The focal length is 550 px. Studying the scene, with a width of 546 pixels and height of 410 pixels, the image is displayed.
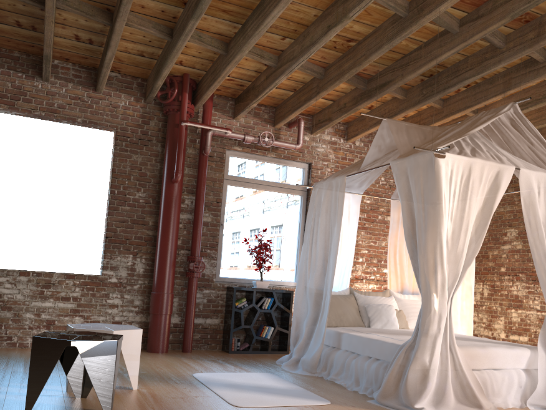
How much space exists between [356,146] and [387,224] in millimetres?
1284

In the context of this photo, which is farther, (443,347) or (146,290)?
(146,290)

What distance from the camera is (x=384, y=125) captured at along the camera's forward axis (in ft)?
18.3

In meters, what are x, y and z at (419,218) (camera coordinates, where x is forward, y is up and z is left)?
(4.56, -0.11, -1.23)

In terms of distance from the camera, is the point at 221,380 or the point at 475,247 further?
the point at 221,380

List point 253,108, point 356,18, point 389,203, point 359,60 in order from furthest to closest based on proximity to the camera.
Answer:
1. point 389,203
2. point 253,108
3. point 359,60
4. point 356,18

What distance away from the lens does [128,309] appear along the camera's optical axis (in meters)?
6.79

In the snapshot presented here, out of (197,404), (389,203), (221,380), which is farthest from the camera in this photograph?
(389,203)

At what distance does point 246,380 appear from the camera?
16.6 ft

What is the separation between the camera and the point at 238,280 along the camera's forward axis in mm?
7442

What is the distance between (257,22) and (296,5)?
0.40 m

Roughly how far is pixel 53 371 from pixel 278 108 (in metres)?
4.42

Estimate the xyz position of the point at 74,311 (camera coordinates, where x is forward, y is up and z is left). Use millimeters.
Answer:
(6554, -1255, 2335)

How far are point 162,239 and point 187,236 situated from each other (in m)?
0.48

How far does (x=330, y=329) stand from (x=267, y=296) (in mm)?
1825

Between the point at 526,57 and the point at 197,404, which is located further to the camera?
the point at 526,57

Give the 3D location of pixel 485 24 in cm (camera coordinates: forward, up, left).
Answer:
(491, 160, -188)

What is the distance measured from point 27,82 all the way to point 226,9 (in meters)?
2.73

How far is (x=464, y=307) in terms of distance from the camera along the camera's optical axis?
642 centimetres

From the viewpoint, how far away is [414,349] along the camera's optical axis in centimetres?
429

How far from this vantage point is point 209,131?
7.01 meters

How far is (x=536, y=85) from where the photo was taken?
649 cm

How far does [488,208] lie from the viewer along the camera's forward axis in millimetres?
4612
